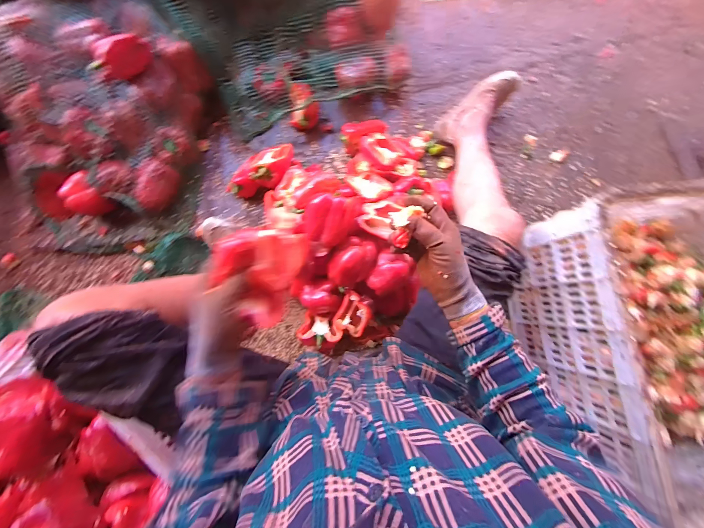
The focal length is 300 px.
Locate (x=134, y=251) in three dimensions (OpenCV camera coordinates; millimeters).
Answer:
(-564, -33, 782)

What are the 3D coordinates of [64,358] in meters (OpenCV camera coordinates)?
(-0.328, 0.108, 0.343)

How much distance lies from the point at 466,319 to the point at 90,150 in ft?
2.819

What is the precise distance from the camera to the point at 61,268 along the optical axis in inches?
31.27

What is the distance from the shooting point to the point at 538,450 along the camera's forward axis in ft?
0.967

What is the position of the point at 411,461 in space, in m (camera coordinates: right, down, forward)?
(0.053, 0.174, 0.265)

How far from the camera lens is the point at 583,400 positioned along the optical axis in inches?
21.78

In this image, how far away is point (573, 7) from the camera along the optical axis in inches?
35.64

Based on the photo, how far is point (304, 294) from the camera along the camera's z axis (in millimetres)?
704

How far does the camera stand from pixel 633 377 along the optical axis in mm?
452

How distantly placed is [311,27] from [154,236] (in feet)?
2.141

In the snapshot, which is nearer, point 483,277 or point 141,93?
point 483,277

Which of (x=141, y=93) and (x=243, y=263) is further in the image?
(x=141, y=93)

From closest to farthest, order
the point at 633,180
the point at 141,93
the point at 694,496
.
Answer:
1. the point at 694,496
2. the point at 141,93
3. the point at 633,180

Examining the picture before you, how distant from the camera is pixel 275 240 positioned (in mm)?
383

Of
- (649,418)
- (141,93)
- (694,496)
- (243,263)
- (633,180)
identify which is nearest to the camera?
(243,263)

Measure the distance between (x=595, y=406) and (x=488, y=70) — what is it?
87.0cm

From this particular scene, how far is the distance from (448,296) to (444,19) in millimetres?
954

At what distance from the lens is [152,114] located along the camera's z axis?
27.64 inches

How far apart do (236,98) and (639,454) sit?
1046 mm

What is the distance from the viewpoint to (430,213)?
16.16 inches

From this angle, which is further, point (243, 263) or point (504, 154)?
point (504, 154)

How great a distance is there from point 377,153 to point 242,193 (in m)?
0.357
